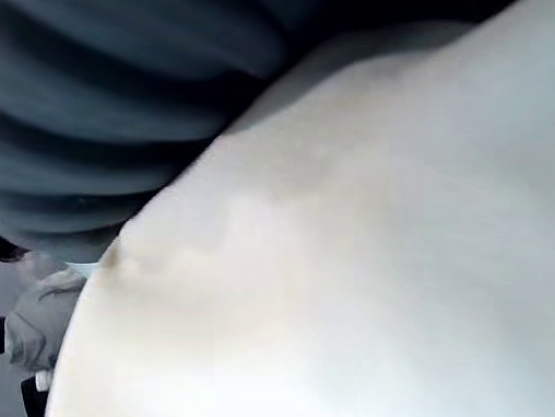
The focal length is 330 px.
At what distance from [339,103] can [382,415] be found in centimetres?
6.1

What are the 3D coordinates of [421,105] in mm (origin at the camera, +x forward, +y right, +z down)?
(65, 27, -20)

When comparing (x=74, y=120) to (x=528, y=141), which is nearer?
(x=528, y=141)

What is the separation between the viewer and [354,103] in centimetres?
7.2

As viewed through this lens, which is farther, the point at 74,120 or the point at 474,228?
the point at 74,120

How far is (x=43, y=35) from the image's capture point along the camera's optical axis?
72 millimetres

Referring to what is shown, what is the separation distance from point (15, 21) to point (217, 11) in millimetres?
42

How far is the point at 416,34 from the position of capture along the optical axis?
0.07m

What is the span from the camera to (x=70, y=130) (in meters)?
0.09

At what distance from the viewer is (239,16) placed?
3.12 inches

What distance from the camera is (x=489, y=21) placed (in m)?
0.07

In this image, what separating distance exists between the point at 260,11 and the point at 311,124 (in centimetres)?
3.1

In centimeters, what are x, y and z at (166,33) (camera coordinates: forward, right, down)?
(7.6, -2.5, -3.9)

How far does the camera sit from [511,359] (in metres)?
0.05

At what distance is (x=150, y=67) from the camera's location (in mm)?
81

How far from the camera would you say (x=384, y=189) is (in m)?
0.06

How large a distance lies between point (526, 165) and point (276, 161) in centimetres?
4.6

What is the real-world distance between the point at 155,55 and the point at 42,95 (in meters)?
0.03

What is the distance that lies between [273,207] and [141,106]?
43mm

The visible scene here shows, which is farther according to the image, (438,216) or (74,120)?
(74,120)

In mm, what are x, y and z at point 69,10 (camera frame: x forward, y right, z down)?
(68, -42, -39)
